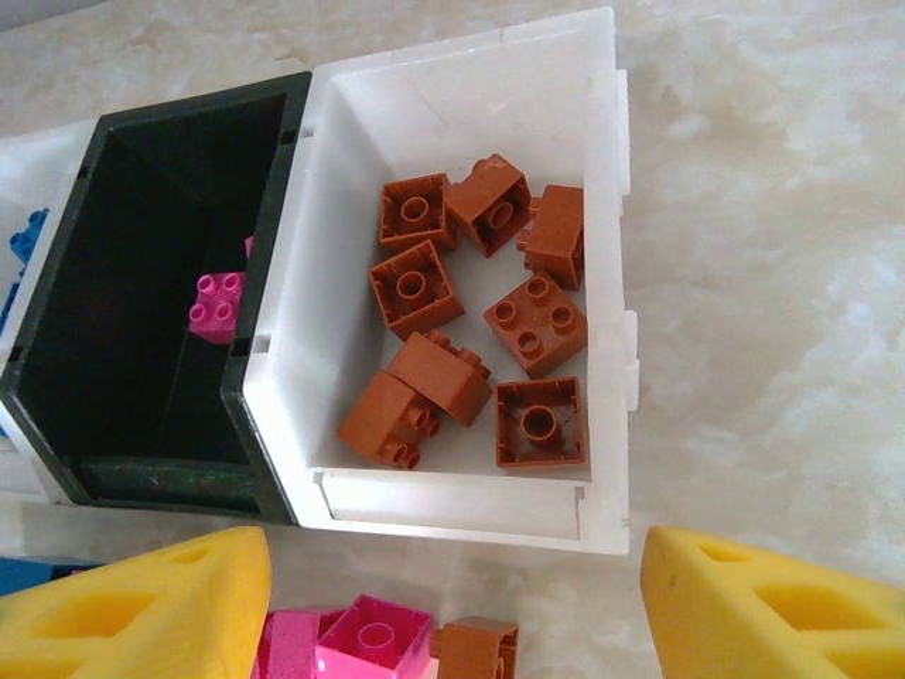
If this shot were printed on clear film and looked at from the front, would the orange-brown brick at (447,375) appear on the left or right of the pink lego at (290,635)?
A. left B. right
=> B. right
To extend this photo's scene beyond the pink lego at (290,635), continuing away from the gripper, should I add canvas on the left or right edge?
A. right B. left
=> B. left
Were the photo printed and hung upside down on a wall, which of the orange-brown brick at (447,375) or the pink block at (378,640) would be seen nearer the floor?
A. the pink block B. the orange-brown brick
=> B. the orange-brown brick
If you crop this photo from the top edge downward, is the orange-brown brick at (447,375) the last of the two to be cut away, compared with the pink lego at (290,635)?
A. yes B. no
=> B. no
